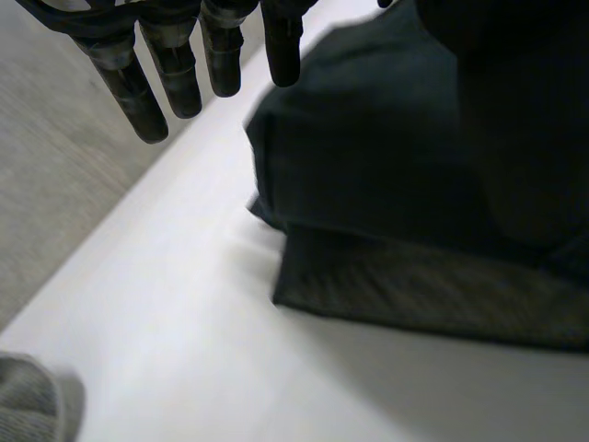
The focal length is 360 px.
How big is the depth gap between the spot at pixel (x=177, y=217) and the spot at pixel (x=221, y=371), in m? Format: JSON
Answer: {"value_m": 0.187}
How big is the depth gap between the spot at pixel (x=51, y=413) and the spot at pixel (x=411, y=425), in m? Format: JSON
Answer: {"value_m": 0.104}
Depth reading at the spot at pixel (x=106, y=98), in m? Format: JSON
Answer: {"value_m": 0.583}
